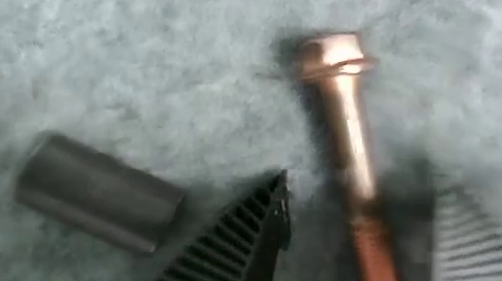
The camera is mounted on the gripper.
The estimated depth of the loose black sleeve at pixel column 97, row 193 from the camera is 11 cm.
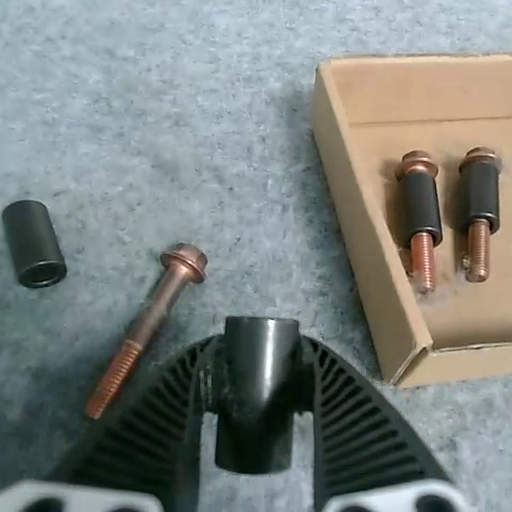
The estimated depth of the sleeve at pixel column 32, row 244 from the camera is 19 cm.
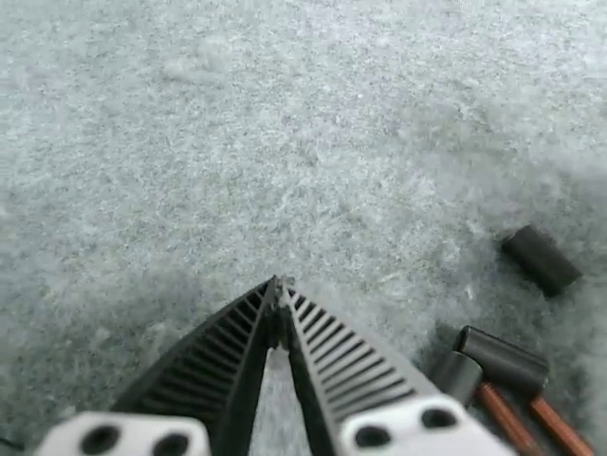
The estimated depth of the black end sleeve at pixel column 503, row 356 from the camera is 17 cm.
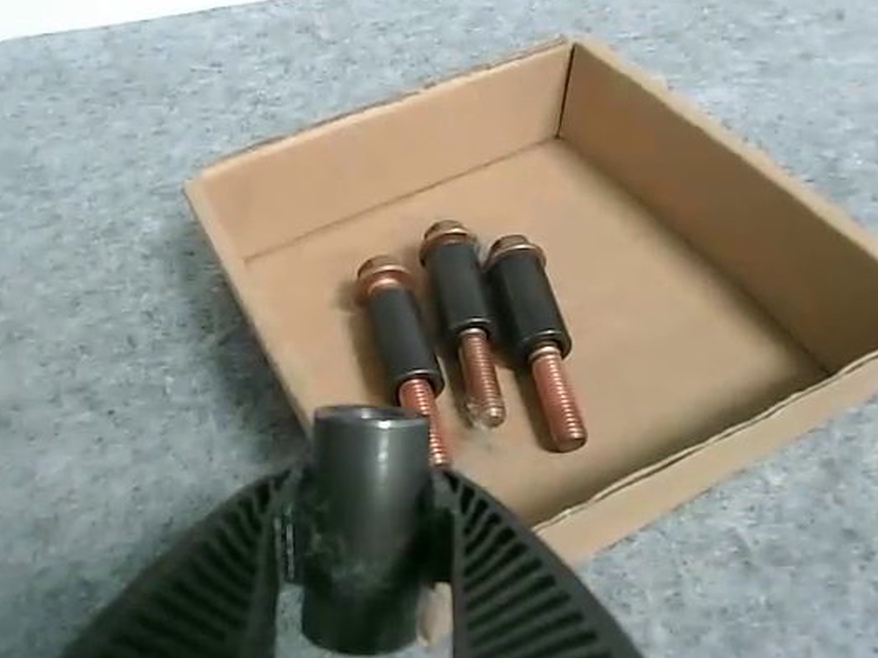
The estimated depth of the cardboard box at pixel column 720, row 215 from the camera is 24 cm.
